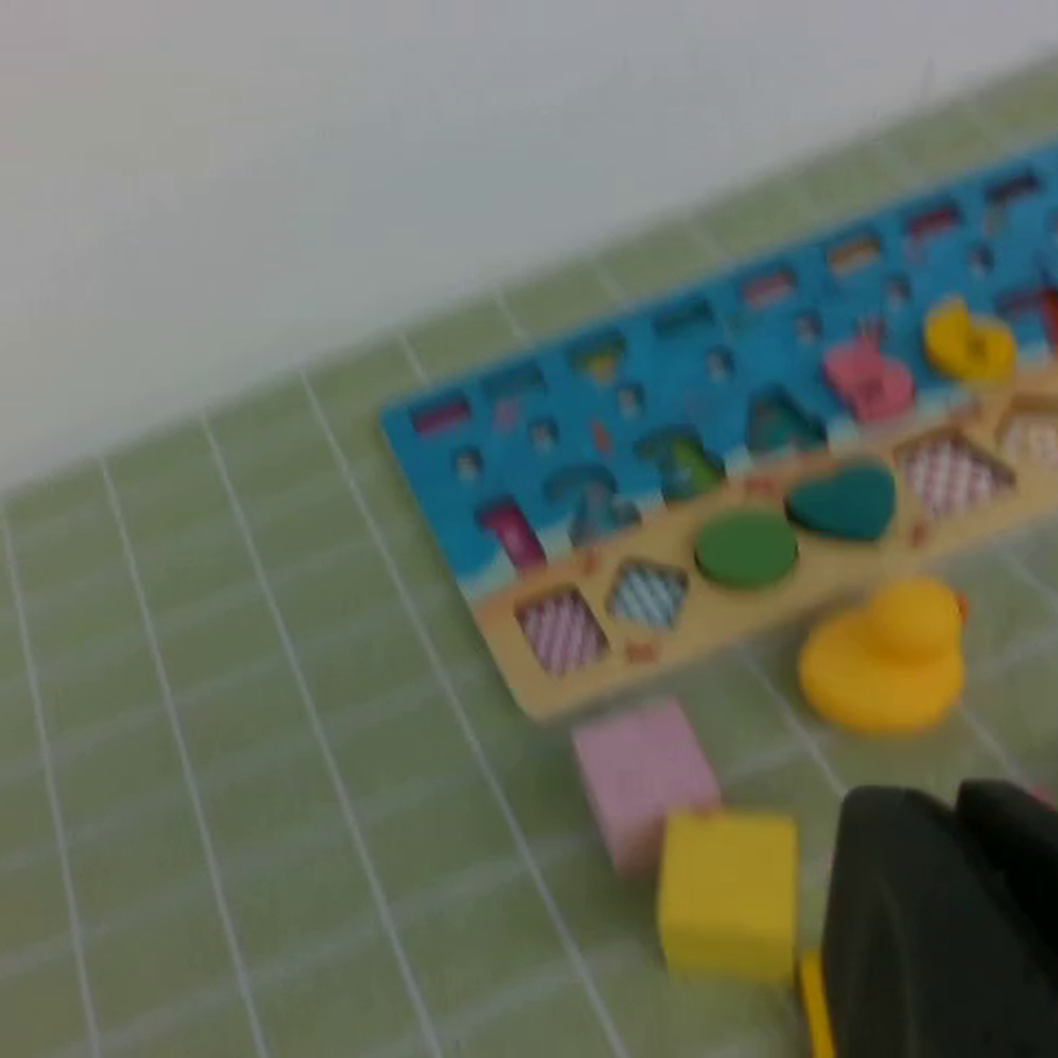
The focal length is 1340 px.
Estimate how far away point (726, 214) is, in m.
0.617
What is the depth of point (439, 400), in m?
0.567
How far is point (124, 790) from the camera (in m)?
0.468
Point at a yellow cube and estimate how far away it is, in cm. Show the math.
Position in the image: (730, 884)
Endpoints: (728, 810), (728, 977)
Span in the image = 977 - 810 = 167 px
Physical span ≈ 4.6 cm
Depth = focal length * physical span / span in the image = 1340 * 4.6 / 167 = 36.9 cm
